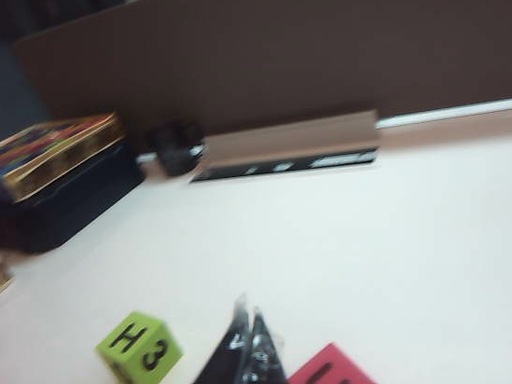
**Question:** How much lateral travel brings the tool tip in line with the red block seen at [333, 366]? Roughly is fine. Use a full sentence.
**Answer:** Compared with the fingertips, the red block seen at [333, 366] sits off to the side by 0.04 metres right.

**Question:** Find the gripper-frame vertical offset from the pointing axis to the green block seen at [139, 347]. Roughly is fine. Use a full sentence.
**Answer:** The up/down offset of the green block seen at [139, 347] from the tool axis, in the gripper frame, is 0.28 metres down.

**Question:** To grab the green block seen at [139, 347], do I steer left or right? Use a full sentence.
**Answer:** In this image, the green block seen at [139, 347] sits on the gripper's left.

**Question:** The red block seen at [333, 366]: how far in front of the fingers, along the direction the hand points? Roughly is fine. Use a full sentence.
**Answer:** The axial distance from the jaws to the red block seen at [333, 366] is 0.13 metres.

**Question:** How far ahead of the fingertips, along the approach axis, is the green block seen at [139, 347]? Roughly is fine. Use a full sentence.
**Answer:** Along where the gripper points, the separation between its tips and the green block seen at [139, 347] is 0.19 metres.

